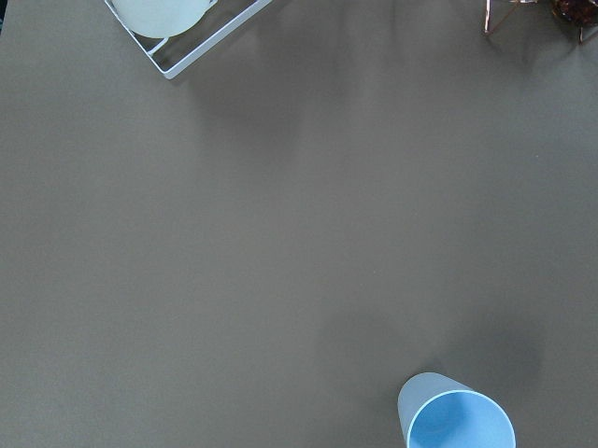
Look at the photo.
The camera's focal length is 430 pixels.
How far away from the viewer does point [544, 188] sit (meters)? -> 0.397 m
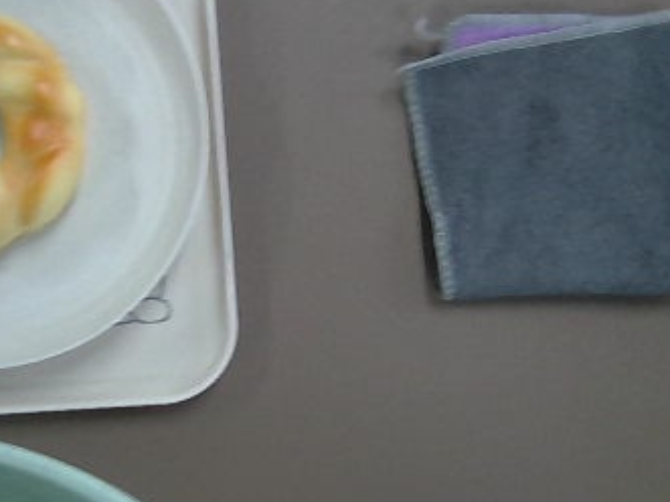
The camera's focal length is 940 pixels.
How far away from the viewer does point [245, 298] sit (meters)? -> 0.420 m
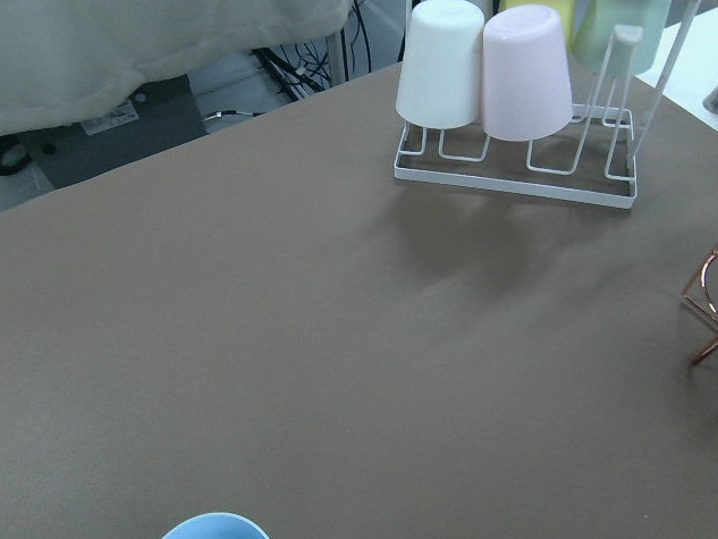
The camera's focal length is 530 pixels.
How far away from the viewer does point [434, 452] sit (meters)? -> 0.367 m
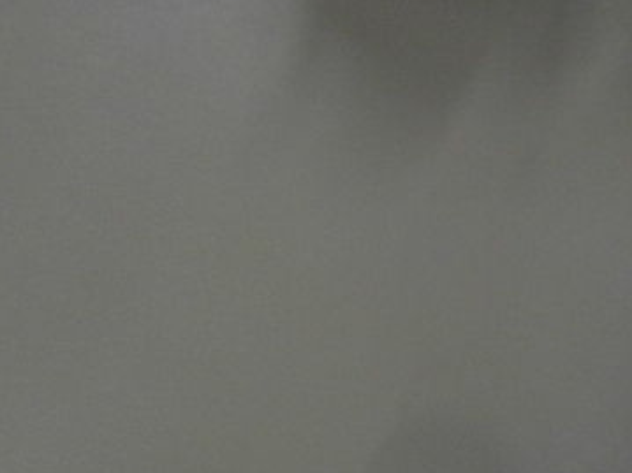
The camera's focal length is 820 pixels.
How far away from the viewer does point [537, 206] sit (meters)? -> 0.412 m
